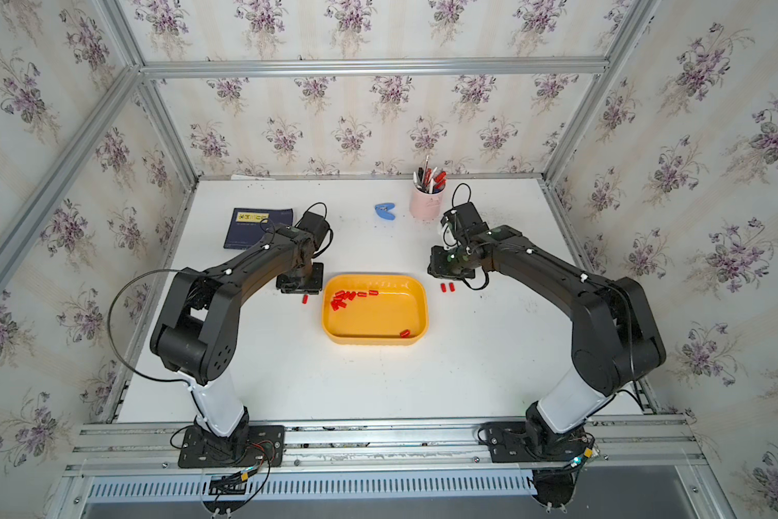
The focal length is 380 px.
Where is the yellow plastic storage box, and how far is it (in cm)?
(358, 310), 93.2 cm
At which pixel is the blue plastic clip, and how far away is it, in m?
(383, 209), 1.124 m
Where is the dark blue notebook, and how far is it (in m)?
(248, 227), 1.078 m
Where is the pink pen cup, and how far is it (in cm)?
(423, 206), 106.8 cm
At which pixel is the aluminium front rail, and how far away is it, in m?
(623, 444), 0.758 m
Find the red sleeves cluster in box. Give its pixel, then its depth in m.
(338, 302), 0.945 m
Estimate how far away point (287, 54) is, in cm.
96.8
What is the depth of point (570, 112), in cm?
108.5
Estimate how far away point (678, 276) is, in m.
0.820
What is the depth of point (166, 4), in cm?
86.0
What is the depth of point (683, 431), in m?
0.768
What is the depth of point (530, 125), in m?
1.124
